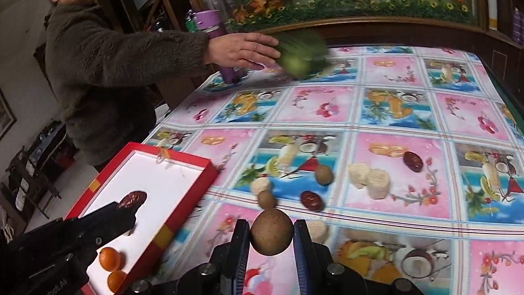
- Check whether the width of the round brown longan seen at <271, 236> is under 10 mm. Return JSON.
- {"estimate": false}
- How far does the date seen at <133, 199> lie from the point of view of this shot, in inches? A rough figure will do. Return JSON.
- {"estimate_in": 6}
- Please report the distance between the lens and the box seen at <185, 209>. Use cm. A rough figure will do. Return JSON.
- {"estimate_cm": 27}
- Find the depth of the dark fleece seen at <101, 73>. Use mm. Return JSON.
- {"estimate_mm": 352}
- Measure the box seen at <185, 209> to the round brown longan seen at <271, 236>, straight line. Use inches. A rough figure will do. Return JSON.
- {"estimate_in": 8}
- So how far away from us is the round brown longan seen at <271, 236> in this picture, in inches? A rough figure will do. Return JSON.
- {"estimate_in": 4}
